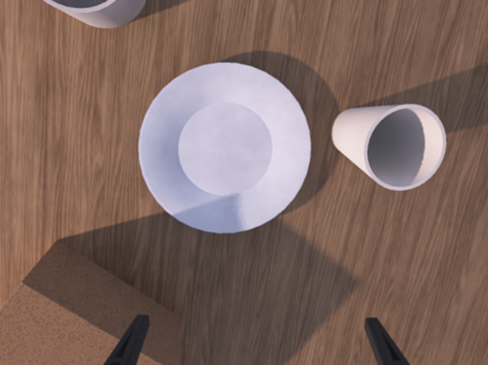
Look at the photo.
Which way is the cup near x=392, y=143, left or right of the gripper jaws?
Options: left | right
right
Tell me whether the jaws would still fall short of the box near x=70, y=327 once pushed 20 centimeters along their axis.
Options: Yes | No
No
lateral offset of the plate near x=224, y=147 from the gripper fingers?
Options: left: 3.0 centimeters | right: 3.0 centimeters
left: 3.0 centimeters
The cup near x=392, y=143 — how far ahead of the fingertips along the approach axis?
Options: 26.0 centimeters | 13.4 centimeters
26.0 centimeters
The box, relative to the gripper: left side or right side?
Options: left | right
left
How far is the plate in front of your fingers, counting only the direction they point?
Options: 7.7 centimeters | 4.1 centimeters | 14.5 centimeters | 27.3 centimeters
27.3 centimeters
